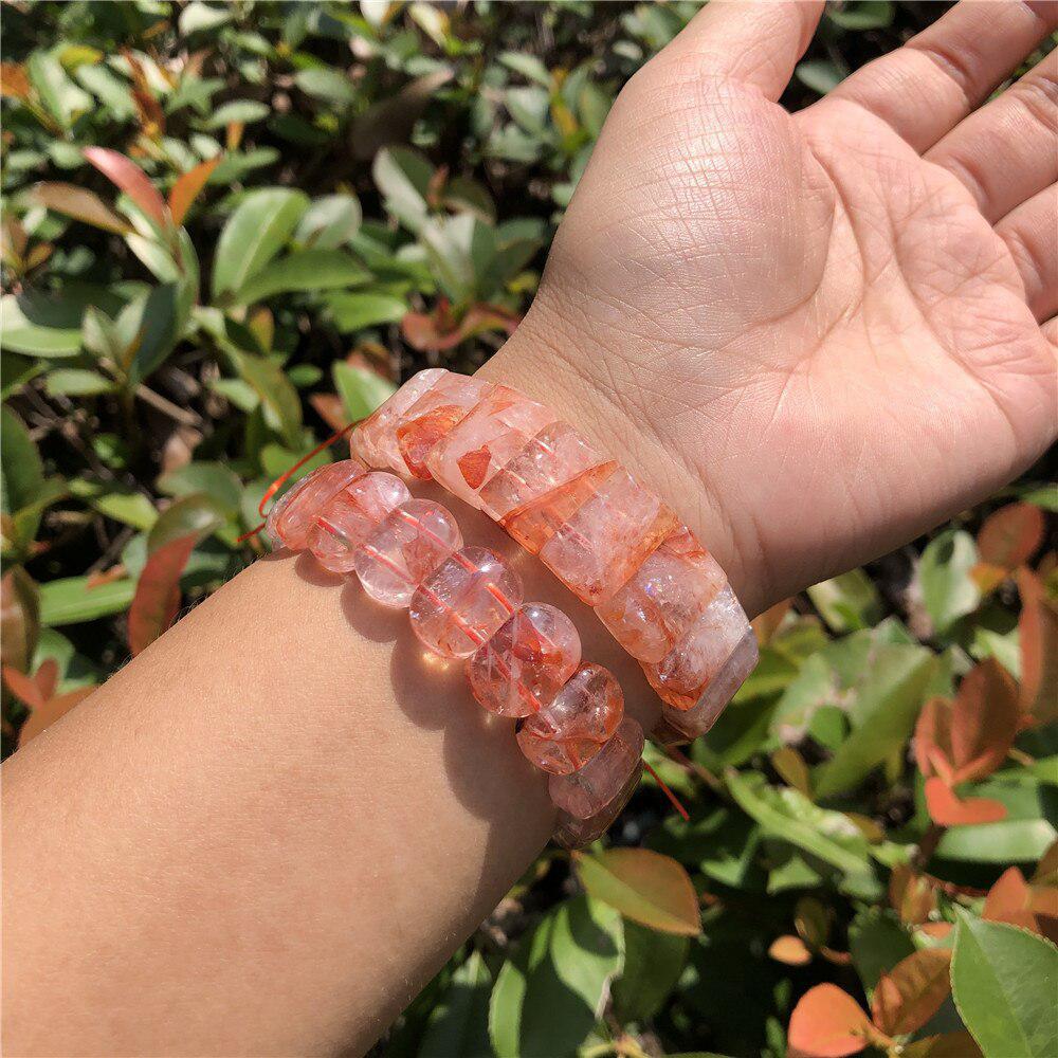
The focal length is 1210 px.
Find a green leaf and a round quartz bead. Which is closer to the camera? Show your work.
Green leaf: pixel (303, 275), depth ≈ 25.3 cm
Round quartz bead: pixel (525, 661), depth ≈ 18.2 cm
Comparison: 18.2 < 25.3
Answer: round quartz bead
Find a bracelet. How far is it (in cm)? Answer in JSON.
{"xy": [579, 530], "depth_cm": 18.8}
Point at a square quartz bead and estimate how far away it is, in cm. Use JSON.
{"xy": [607, 537], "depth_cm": 18.9}
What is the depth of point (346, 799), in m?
0.18
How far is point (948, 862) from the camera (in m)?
0.23
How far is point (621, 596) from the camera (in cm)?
18.9
